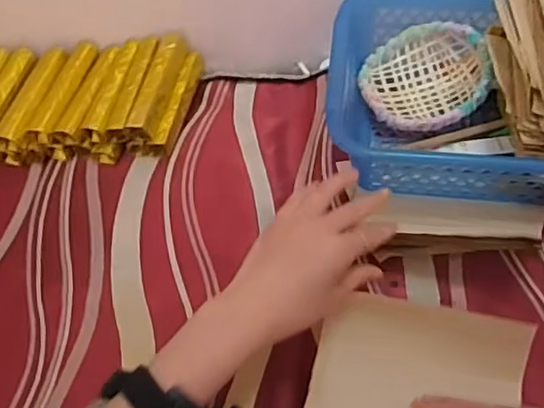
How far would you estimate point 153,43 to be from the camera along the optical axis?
0.634 metres

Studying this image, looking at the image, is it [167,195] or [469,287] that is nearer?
[469,287]

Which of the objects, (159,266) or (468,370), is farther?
(159,266)

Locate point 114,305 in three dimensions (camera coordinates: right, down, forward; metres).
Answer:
(-0.134, 0.087, 0.495)

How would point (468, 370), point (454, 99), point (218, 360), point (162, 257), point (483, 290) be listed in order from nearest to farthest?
point (218, 360) < point (468, 370) < point (483, 290) < point (162, 257) < point (454, 99)

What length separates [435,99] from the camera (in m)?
0.588

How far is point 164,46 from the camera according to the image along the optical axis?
0.624m

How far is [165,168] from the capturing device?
58.8 cm

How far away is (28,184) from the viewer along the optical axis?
589 mm

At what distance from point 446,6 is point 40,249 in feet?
1.533

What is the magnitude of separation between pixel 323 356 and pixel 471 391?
110 millimetres

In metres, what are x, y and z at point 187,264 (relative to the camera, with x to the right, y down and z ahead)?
(-0.075, 0.054, 0.514)

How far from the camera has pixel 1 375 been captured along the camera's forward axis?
46.6 centimetres

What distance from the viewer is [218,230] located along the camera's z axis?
53.3 cm

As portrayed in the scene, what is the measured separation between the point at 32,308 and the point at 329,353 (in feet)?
0.847

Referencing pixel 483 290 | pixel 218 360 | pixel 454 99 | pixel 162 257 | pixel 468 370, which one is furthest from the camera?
pixel 454 99

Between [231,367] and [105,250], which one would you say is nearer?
[231,367]

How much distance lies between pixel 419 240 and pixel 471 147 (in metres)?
0.167

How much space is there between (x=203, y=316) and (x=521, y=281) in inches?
10.69

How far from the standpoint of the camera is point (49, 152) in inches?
23.67

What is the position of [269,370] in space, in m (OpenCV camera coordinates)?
(-0.002, 0.130, 0.447)

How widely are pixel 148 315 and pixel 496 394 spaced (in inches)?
10.99

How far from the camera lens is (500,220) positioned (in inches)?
19.35
